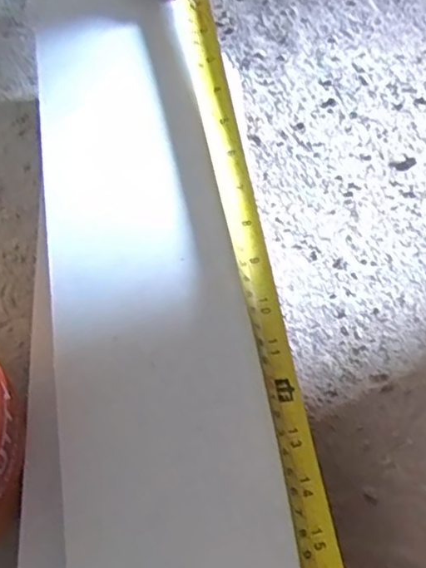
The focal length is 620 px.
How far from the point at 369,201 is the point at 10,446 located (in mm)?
308

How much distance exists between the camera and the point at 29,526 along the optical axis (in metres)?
0.32

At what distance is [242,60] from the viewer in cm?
54.1

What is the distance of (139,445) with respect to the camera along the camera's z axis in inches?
12.19

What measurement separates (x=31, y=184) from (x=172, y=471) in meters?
0.27

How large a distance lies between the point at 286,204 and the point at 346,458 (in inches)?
7.49

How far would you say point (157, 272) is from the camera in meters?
0.36

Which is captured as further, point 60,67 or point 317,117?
point 317,117

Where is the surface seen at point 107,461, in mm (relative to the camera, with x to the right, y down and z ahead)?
(-53, 90, 305)

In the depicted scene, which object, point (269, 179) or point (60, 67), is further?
point (269, 179)

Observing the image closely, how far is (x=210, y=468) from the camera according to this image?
11.91 inches

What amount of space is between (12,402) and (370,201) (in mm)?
296

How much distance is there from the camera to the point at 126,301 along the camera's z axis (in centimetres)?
34.9

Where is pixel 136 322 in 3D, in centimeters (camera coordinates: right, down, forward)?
(-4.2, 2.2, 34.1)

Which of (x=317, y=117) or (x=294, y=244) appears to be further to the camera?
(x=317, y=117)

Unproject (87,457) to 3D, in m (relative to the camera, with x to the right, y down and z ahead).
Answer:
(-0.063, 0.088, 0.305)

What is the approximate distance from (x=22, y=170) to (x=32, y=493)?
0.26 metres

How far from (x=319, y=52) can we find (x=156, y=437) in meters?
0.38

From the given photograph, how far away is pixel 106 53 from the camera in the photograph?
17.46 inches

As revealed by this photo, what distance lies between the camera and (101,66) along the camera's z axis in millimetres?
440

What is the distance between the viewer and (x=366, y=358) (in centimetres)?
41.3
